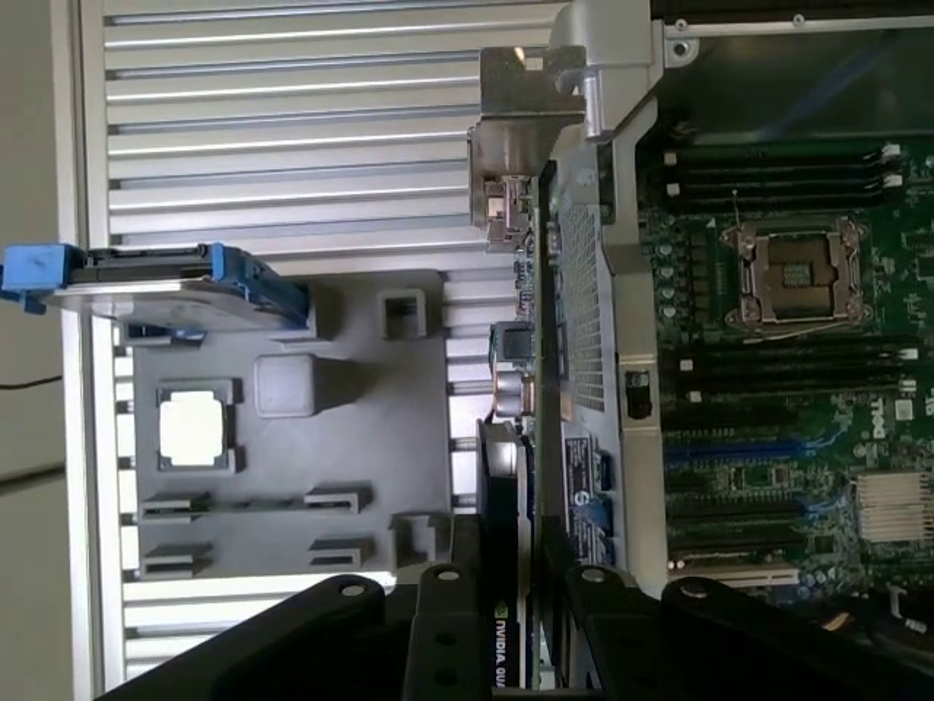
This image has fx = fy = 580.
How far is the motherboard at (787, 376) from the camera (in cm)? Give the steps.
Real size ~ 30.7 cm
Edge pixels: (787, 143), (787, 602)
Size in the image = 602 - 143 = 459 px
Depth = focal length * real size / size in the image = 580 * 30.7 / 459 = 38.8 cm
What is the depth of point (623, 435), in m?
0.236
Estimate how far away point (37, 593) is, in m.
1.241
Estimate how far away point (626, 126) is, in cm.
25.3
